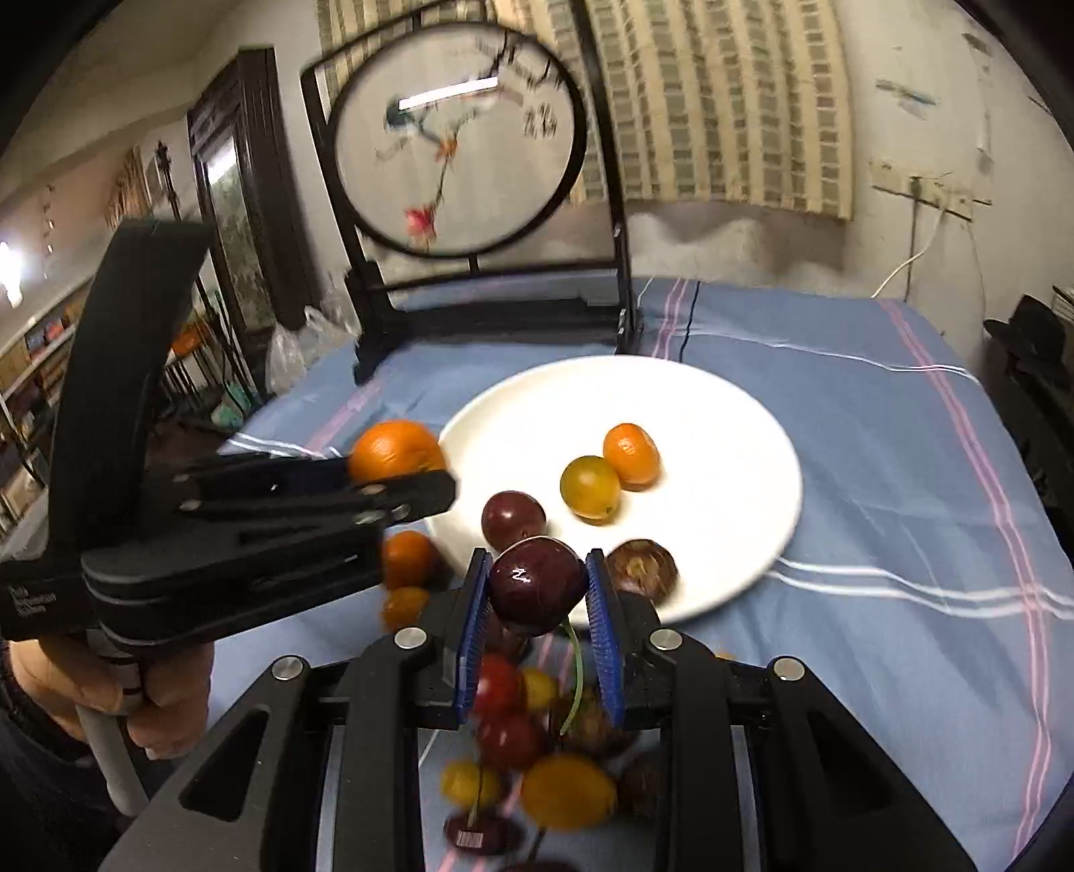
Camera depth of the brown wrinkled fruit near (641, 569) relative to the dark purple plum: farther.
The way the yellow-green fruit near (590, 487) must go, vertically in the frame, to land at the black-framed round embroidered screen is up.
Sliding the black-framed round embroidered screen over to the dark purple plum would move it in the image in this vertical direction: down.
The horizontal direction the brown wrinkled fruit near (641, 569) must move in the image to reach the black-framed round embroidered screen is left.
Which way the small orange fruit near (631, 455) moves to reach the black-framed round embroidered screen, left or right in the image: left.
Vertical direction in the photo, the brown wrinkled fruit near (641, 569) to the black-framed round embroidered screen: up.
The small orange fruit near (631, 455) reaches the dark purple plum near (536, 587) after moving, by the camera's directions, 60 millimeters to the left, 35 millimeters down and 158 millimeters back.
